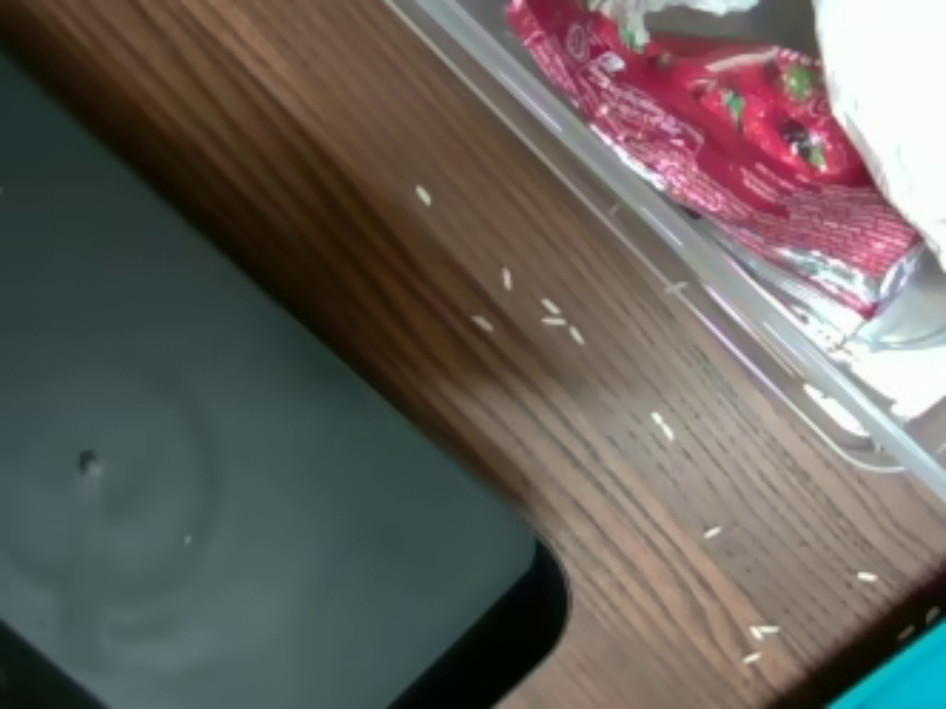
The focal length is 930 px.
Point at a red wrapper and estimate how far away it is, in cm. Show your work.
Location: (708, 106)
Edges: (668, 195), (774, 47)
Apparent size = sqrt((774 - 668)^2 + (195 - 47)^2) = 182 px
Actual size ≈ 4.7 cm
Depth = focal length * actual size / apparent size = 930 * 4.7 / 182 = 24.0 cm
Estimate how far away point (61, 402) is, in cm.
29.0
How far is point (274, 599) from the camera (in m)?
0.301
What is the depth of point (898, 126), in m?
0.224
